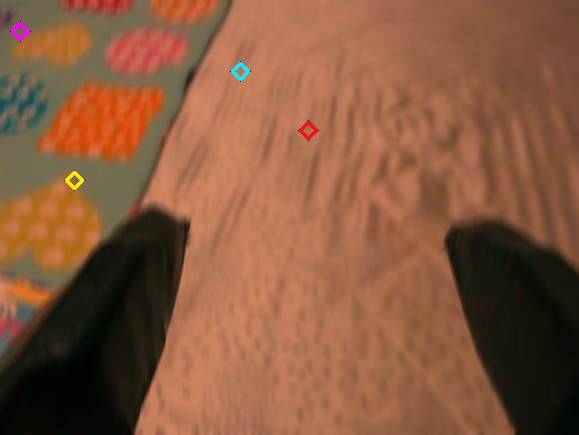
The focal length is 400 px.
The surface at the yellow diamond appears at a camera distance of 0.475 m.
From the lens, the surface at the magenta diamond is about 0.656 m away.
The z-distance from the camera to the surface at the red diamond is 0.538 m.
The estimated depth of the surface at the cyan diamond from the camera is 0.611 m.
